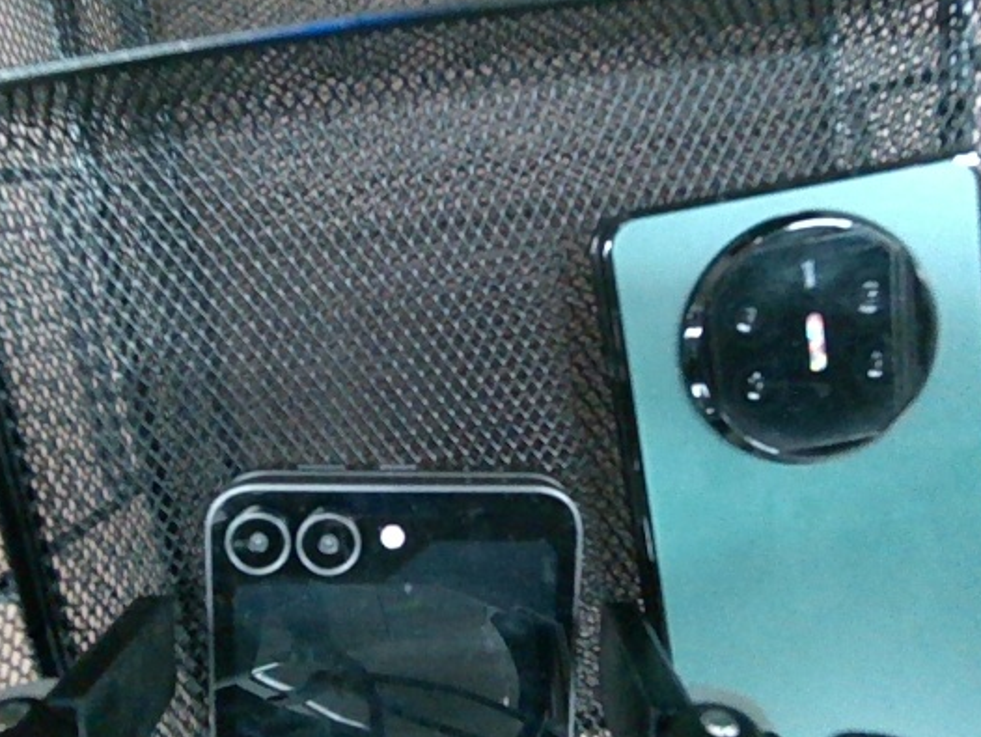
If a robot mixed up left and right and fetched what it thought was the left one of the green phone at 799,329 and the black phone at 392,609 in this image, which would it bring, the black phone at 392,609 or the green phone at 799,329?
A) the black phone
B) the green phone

B

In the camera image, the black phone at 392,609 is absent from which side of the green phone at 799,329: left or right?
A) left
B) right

B

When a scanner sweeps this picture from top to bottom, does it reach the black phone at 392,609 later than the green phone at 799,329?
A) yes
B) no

A

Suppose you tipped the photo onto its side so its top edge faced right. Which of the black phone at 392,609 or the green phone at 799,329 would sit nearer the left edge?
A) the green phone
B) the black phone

B

